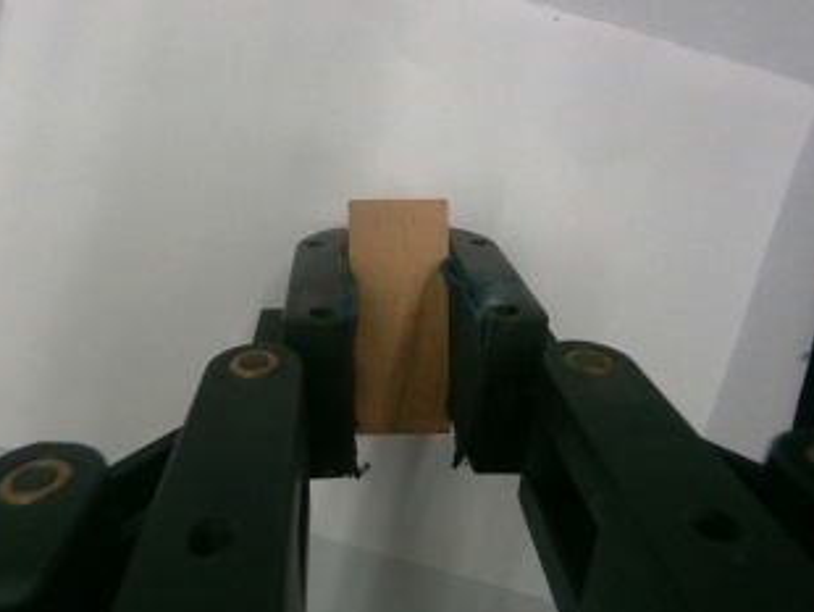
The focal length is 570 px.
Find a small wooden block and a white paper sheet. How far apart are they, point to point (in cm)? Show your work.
Small wooden block: pixel (395, 229), depth ≈ 9.5 cm
White paper sheet: pixel (190, 124), depth ≈ 10.6 cm
Difference across the image ≈ 4.3 cm
Depth difference = 10.6 − 9.5 = 1.1 cm
Total distance = √(difference across the image² + depth difference²) = √(4.3² + 1.1²) = 4.4 cm
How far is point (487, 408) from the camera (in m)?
0.08
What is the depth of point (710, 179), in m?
0.11
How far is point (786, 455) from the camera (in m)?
0.06
